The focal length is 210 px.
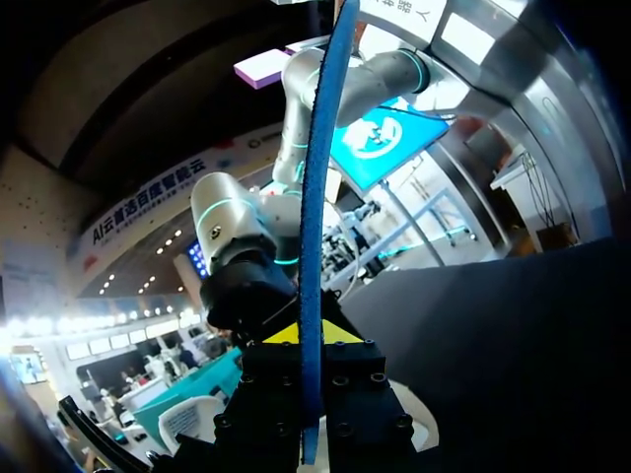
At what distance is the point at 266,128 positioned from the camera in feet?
18.127

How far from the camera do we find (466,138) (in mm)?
1287

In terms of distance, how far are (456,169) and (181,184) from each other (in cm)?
633.6

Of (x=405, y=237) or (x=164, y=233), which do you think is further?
(x=164, y=233)

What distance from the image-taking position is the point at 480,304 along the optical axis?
8.72 inches

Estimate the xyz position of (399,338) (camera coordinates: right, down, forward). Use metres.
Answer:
(0.155, 0.176, 0.327)

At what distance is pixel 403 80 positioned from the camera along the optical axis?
0.314 meters

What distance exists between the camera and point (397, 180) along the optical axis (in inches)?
143.75

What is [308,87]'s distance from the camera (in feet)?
1.004

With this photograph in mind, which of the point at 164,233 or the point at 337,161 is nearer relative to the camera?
the point at 337,161

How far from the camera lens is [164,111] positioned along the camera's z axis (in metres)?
3.136

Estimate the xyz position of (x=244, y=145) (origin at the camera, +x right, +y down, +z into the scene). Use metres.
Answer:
(-2.049, -2.813, 5.412)

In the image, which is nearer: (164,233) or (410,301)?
(410,301)

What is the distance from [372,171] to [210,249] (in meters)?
1.410

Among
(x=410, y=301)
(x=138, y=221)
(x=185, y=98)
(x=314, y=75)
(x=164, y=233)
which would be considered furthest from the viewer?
(x=164, y=233)

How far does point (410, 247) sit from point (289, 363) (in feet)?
13.908

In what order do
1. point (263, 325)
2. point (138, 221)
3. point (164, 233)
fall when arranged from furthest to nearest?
point (164, 233) > point (138, 221) > point (263, 325)

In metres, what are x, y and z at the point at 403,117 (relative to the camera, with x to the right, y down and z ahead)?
(0.744, -1.027, 1.396)

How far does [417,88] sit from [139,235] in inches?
270.58

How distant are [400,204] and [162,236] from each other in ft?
22.593

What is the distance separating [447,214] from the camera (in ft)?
8.460

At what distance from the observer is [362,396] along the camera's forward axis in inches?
2.24

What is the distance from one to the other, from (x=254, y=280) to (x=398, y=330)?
0.323 metres
